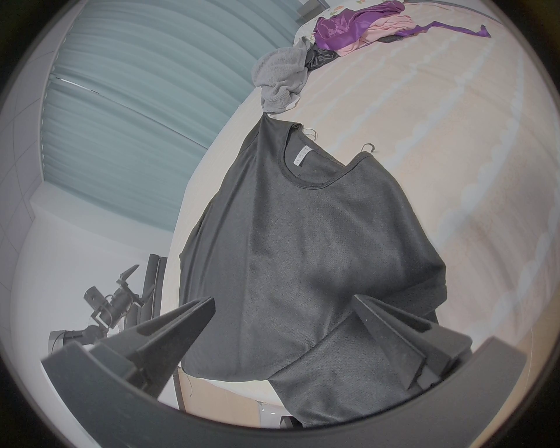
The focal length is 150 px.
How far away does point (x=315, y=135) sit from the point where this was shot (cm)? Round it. Roughly 20 centimetres.
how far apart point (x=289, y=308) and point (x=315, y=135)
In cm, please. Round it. ~23 centimetres
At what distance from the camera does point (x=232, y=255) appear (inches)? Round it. About 10 inches.
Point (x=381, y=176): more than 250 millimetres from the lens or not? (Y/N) N.
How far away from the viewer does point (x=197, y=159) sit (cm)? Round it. About 148 centimetres from the camera.
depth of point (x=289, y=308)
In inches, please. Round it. That's 6 inches.
